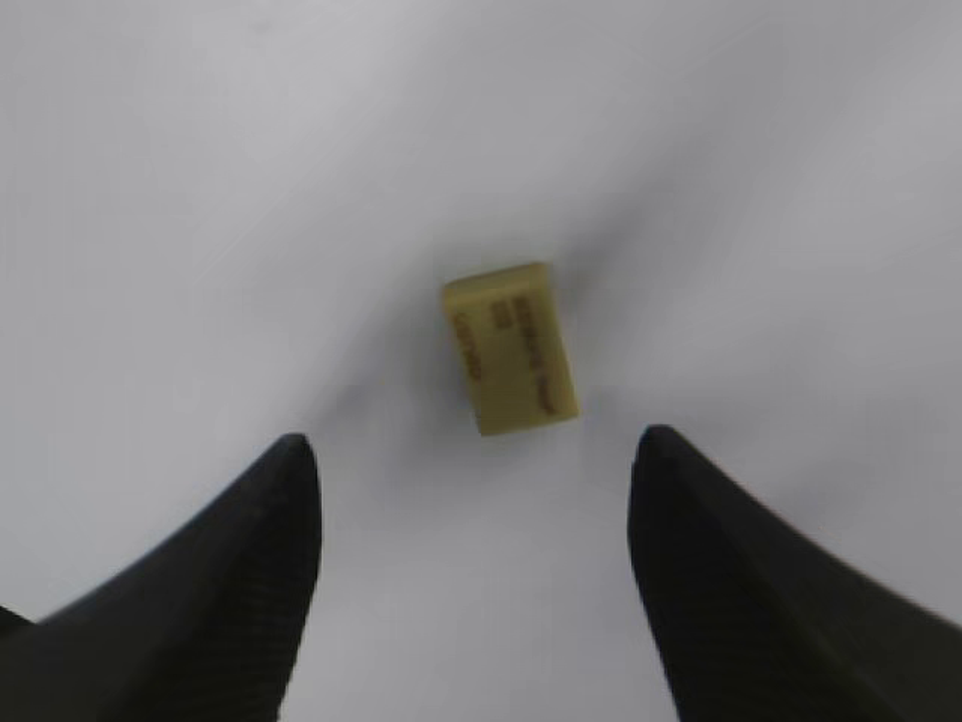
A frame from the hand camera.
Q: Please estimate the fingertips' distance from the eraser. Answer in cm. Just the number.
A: 3.3
